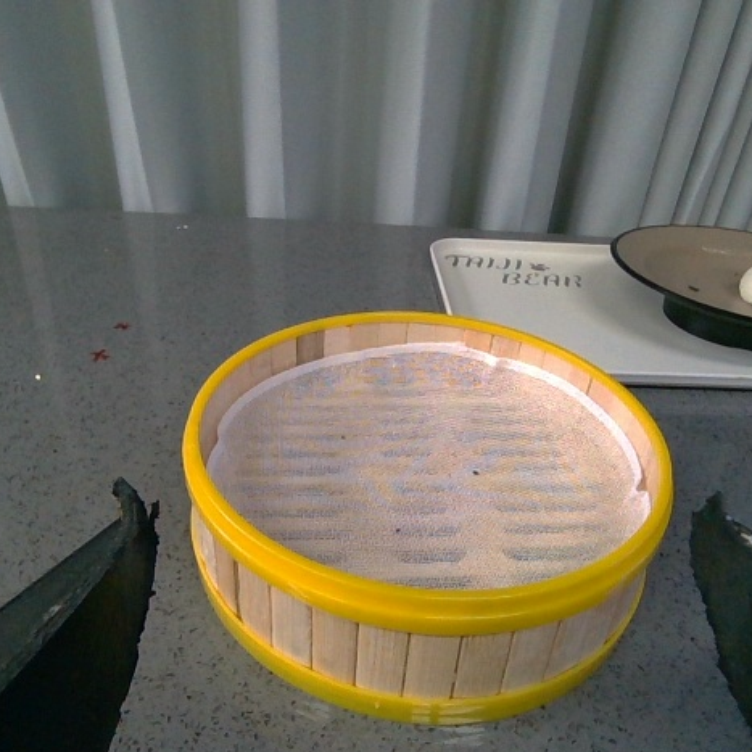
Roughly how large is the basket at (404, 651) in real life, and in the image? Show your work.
Actual size ~ 18.5 cm
Opposite edges: (183, 457), (644, 572)
Size in the image = sqrt((644 - 183)**2 + (572 - 457)**2) = 475 px
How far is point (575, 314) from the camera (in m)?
0.564
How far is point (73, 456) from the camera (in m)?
0.364
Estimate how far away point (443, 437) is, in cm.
35.1
